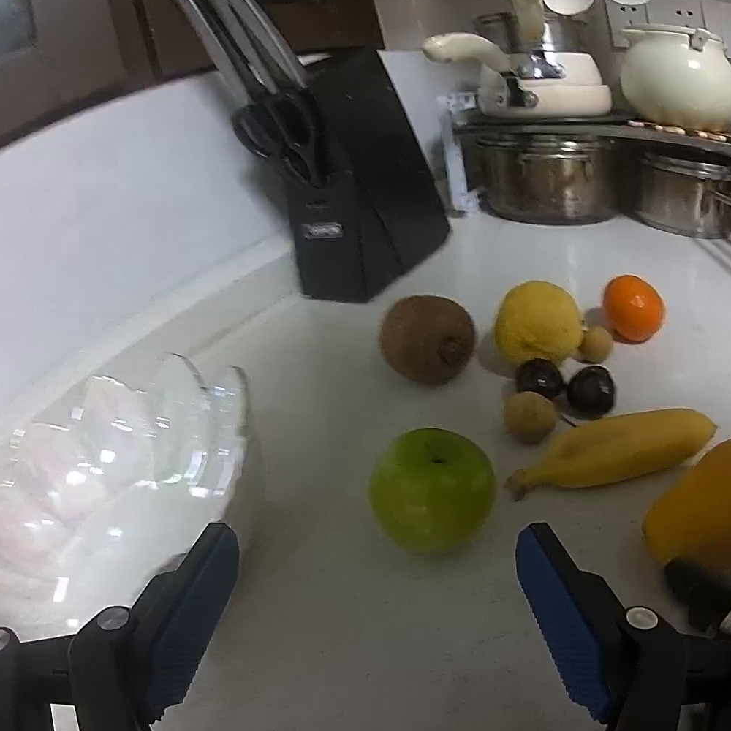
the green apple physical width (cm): 4.8
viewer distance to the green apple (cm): 16.3
